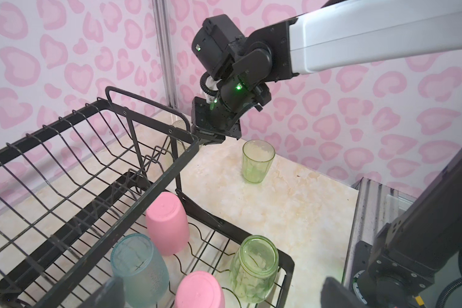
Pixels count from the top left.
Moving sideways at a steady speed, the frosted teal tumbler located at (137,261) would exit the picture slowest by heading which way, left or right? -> Right
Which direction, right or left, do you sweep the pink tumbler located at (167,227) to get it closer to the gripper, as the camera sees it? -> Right
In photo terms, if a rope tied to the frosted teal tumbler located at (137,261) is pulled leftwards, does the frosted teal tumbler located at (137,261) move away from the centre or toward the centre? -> Away from the centre
